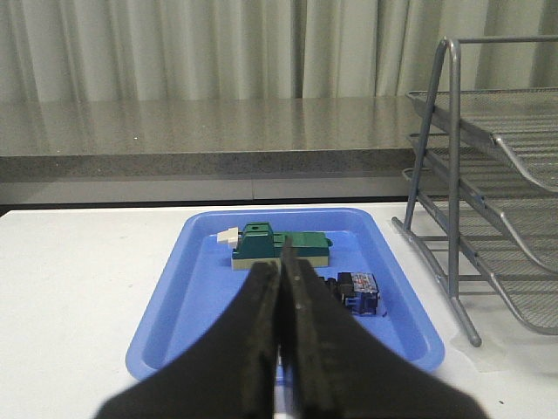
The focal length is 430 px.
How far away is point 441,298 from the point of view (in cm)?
46.5

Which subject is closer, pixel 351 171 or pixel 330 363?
pixel 330 363

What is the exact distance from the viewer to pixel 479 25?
1.06m

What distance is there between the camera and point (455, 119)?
0.41 metres

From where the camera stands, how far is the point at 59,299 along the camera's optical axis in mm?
481

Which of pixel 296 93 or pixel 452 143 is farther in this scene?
pixel 296 93

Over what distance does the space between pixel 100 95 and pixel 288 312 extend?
1.23 meters

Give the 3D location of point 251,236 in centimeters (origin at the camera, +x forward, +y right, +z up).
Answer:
(51.0, -3.4, -5.5)

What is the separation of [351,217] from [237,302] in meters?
0.53

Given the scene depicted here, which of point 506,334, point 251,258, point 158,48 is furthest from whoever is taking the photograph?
point 158,48

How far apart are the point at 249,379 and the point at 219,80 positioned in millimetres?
1172

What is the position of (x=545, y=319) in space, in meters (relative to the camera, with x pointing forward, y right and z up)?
(0.386, 0.238, -0.115)

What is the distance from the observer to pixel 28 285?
0.51 m

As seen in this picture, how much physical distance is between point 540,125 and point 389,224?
234 mm

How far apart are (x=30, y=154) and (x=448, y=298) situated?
65.6 centimetres

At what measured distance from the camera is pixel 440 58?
1.466 feet

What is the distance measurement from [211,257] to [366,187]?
12.00 inches

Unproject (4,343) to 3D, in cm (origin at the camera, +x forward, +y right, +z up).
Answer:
(41.5, -26.5, -14.8)

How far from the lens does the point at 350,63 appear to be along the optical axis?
3.671 ft

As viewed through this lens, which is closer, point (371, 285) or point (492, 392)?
point (492, 392)

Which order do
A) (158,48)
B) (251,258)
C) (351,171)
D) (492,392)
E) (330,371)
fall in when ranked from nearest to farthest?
(330,371) < (492,392) < (251,258) < (351,171) < (158,48)

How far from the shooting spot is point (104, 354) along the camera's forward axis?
0.40 meters

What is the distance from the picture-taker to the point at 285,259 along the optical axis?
11.6cm
